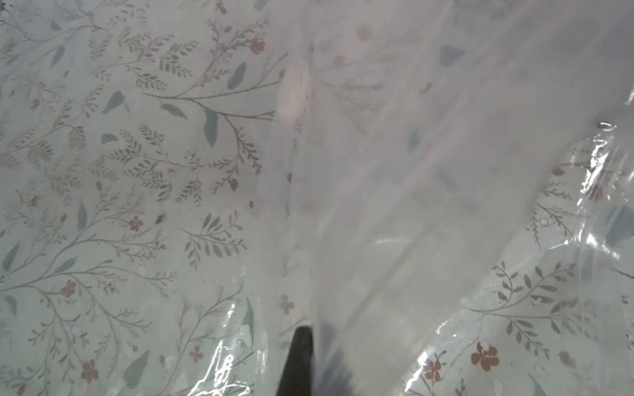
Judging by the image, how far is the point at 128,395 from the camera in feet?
0.92

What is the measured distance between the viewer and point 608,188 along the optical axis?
7.96 inches

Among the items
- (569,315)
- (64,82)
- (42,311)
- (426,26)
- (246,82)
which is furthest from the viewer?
(64,82)

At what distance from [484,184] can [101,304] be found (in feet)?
1.15

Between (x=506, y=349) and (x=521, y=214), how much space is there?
0.09 meters

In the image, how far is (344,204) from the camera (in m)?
0.25

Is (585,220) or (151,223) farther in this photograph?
(151,223)

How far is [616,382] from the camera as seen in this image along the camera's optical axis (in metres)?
0.19

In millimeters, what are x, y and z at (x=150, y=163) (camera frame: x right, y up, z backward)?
(-167, 34, -309)

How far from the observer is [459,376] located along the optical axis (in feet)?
0.70

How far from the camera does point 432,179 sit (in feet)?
0.77

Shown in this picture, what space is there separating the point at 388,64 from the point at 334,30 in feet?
0.20

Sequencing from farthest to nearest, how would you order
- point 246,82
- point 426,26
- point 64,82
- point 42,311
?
point 64,82
point 42,311
point 246,82
point 426,26

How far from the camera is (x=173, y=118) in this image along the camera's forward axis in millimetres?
309

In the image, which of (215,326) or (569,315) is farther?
(215,326)

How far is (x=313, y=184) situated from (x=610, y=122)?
219mm

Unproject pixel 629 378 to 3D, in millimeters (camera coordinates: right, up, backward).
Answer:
(187, -100, -190)

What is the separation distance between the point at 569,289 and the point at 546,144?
3.66 inches

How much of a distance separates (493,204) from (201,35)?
1.034 ft

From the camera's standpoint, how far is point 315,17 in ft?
0.92

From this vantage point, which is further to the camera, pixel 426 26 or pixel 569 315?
pixel 426 26

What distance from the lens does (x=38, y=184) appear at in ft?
1.14

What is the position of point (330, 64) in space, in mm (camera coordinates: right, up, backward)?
(12, 115, -269)
